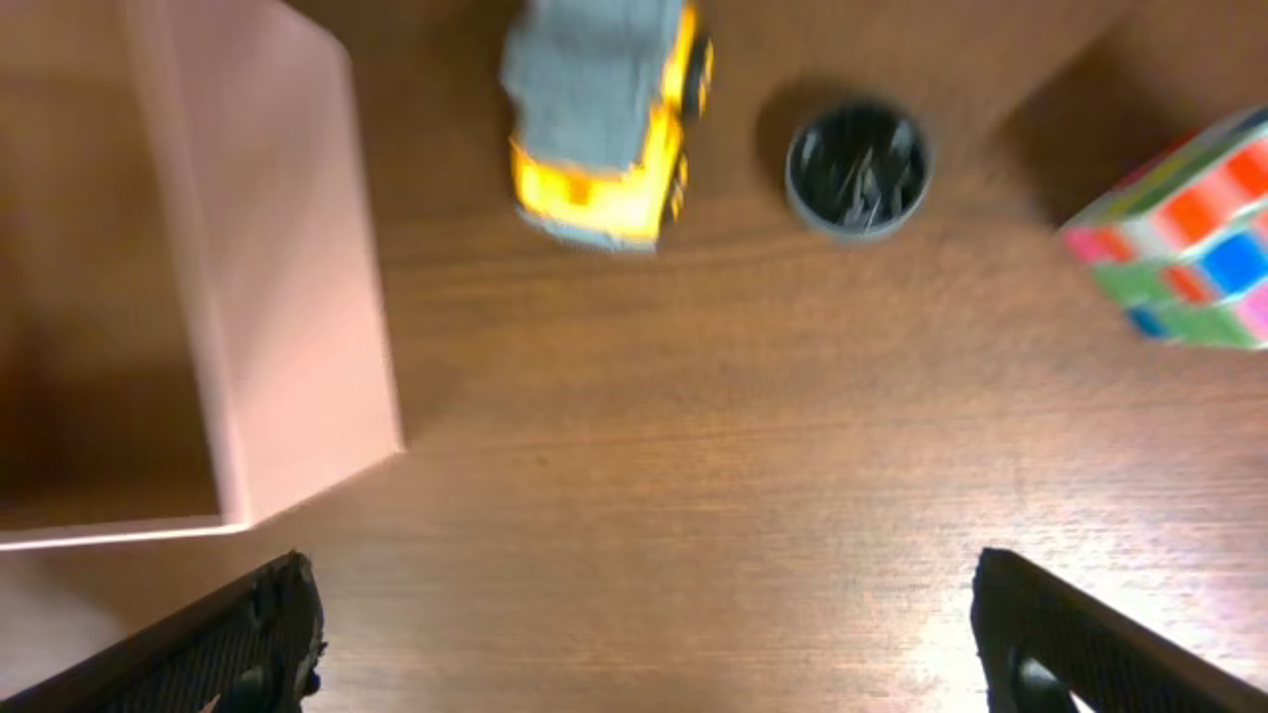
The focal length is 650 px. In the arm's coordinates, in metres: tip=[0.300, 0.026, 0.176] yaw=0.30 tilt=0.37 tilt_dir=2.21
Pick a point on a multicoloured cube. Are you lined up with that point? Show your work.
Multicoloured cube: pixel (1169, 238)
Where the gripper would land: (685, 402)
Offset right in the image ≈ 0.150 m
Offset up in the image ≈ 0.062 m
Image right, in the arm's axes = (cos(yaw), sin(yaw)) = (cos(0.30), sin(0.30)) = (0.955, 0.296)
Image up, in the arm's axes = (-sin(yaw), cos(yaw)) = (-0.296, 0.955)
Move = offset right × image right + offset up × image up = 0.150 × (0.955, 0.296) + 0.062 × (-0.296, 0.955) = (0.125, 0.104) m
Goal = tip + move = (0.300, 0.026) + (0.125, 0.104) = (0.425, 0.130) m
Length of the move = √(0.125² + 0.104²) = 0.163 m
Lined up (within 0.02 m)? 0.163 ≥ 0.02, so no
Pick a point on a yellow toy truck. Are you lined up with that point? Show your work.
Yellow toy truck: pixel (609, 58)
Where the gripper would land: (685, 402)
Offset right in the image ≈ -0.021 m
Offset up in the image ≈ 0.118 m
Image right, in the arm's axes = (cos(yaw), sin(yaw)) = (cos(0.30), sin(0.30)) = (0.955, 0.296)
Image up, in the arm's axes = (-sin(yaw), cos(yaw)) = (-0.296, 0.955)
Move = offset right × image right + offset up × image up = -0.021 × (0.955, 0.296) + 0.118 × (-0.296, 0.955) = (-0.055, 0.106) m
Goal = tip + move = (0.300, 0.026) + (-0.055, 0.106) = (0.245, 0.132) m
Length of the move = √((-0.055)² + 0.106²) = 0.119 m
Lined up (within 0.02 m)? 0.119 ≥ 0.02, so no
